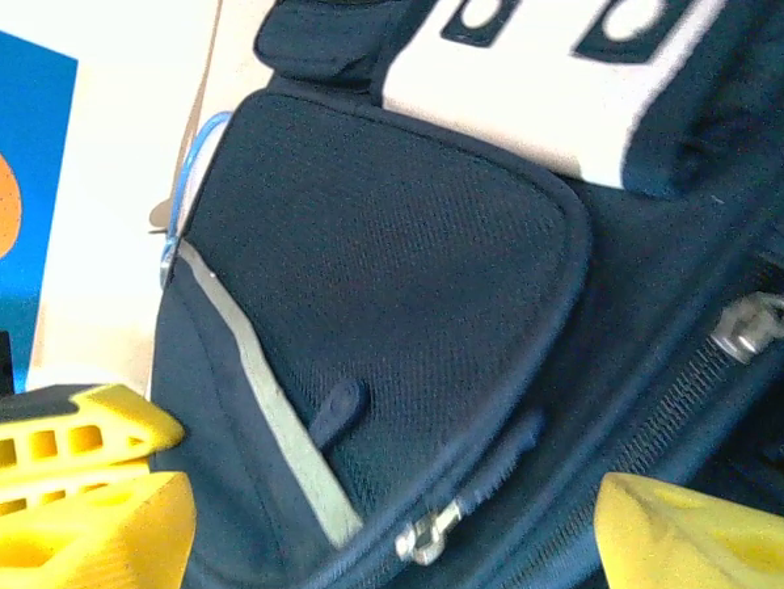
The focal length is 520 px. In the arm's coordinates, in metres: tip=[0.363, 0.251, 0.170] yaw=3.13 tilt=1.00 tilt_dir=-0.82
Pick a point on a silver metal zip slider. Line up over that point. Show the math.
Silver metal zip slider: at (762, 318)
Going straight down, the gripper lands at: (505, 482)
Gap right in the picture ≈ 0.047 m
Gap up in the picture ≈ 0.036 m
Picture right, in the arm's axes = (cos(yaw), sin(yaw)) = (cos(3.13), sin(3.13)) = (-1.000, 0.012)
Picture up, in the arm's axes = (-sin(yaw), cos(yaw)) = (-0.012, -1.000)
Move = gap right · picture right + gap up · picture up = 0.047 · (-1.000, 0.012) + 0.036 · (-0.012, -1.000) = (-0.047, -0.035) m
Goal = tip + move = (0.363, 0.251) + (-0.047, -0.035) = (0.316, 0.216) m
Distance to move = √((-0.047)² + (-0.035)²) = 0.059 m
Lined up before moving (within 0.02 m)? 0.059 ≥ 0.02, so no
